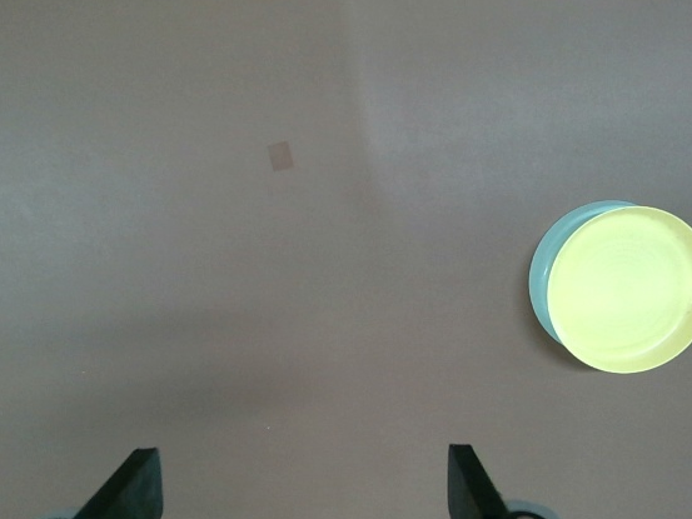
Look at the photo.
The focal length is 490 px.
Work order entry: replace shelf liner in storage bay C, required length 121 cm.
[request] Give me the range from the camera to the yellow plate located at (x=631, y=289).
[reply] 542 mm
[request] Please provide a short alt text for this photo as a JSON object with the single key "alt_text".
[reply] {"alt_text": "A yellow plate resting on a blue dish on a plain grey surface, with dark gripper fingers at the lower edge"}
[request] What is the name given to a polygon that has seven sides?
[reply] A polygon that has seven sides is called a heptagon.
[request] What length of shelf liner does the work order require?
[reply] The work order requires 121 cm of shelf liner.
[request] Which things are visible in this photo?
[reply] The photo shows a yellow plate, a blue dish beneath it, a small faint pinkish square, a grey surface and two dark gripper fingers.
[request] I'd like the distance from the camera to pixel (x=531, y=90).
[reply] 548 mm
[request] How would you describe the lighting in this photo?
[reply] Dim and soft, with faint shadows
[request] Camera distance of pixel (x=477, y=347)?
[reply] 574 mm
